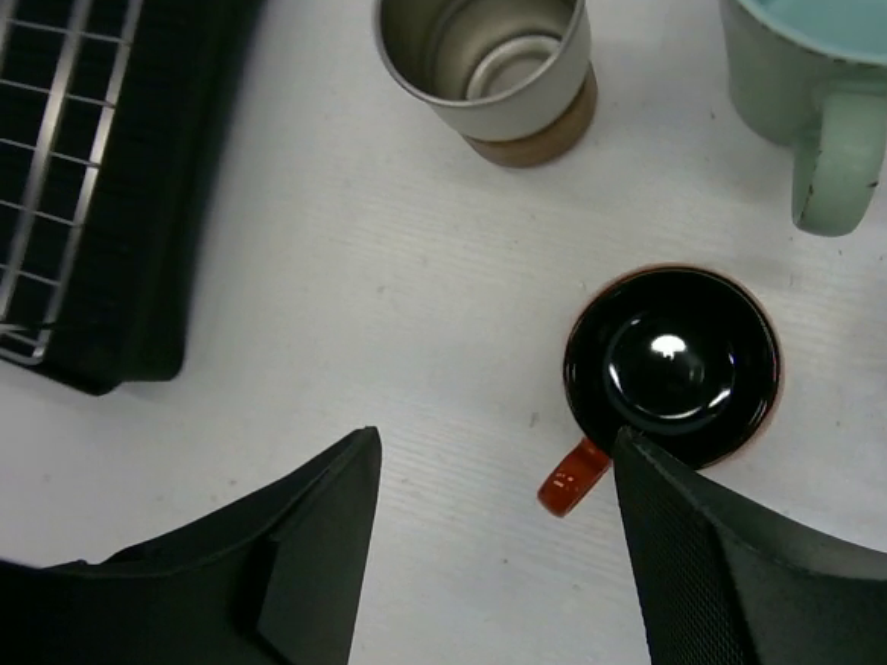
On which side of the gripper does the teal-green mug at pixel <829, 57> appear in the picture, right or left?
Right

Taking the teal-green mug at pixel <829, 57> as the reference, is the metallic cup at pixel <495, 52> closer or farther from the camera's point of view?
Farther

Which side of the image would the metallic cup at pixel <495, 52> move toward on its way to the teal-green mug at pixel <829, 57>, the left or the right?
Right

